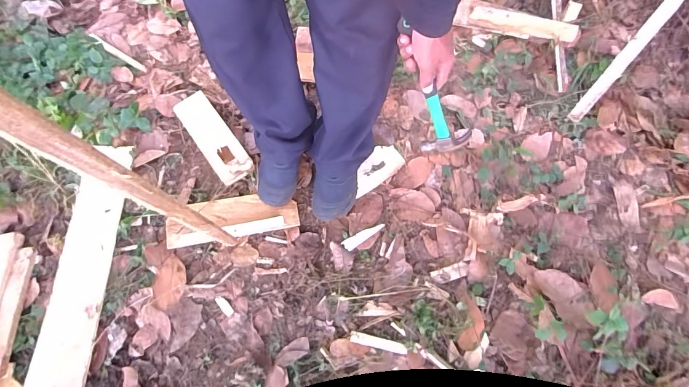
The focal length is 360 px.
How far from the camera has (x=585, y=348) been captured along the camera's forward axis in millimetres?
762

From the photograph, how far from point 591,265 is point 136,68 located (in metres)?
1.347

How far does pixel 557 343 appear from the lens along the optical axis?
74.5 centimetres

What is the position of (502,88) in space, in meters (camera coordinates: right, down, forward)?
(0.442, -0.294, 1.011)

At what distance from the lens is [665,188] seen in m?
0.898

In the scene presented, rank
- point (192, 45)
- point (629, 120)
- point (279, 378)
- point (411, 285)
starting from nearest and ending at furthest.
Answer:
1. point (279, 378)
2. point (411, 285)
3. point (629, 120)
4. point (192, 45)

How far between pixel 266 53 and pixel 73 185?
2.127 ft

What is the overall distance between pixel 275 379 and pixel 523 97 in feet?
3.076

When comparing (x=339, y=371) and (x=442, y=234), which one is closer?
(x=339, y=371)

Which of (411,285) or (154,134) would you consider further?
(154,134)

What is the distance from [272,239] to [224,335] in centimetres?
23.9

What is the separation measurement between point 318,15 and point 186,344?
724 millimetres

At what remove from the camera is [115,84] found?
1060mm

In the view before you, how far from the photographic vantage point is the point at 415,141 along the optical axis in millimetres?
977

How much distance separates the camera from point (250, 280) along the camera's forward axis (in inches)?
33.59

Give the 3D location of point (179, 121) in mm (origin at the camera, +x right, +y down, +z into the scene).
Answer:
(-458, -201, 1006)

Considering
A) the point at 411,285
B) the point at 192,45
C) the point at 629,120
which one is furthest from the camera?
the point at 192,45

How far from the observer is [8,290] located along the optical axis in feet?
2.638

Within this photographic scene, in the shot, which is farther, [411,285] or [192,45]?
[192,45]

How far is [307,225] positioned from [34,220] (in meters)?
0.685

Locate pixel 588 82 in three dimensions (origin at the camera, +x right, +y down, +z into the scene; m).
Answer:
(0.666, -0.305, 0.985)

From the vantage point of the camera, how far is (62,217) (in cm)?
90.5

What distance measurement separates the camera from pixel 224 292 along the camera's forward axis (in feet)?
2.762
